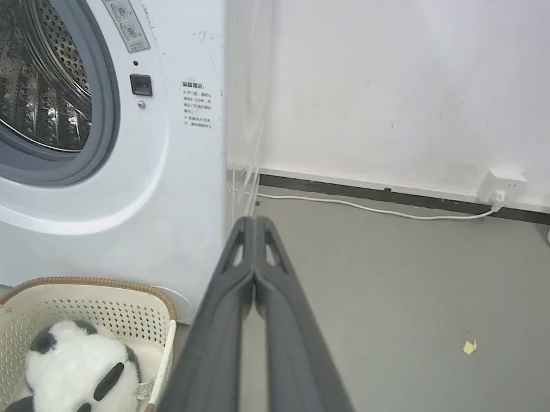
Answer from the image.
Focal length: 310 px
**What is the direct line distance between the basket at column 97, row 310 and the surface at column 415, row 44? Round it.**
About 88 centimeters, straight-line.

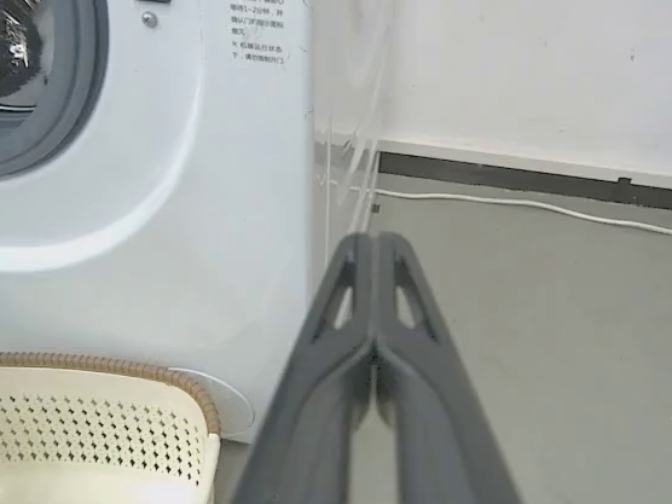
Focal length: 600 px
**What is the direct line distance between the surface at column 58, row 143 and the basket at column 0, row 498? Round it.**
About 38 centimeters, straight-line.

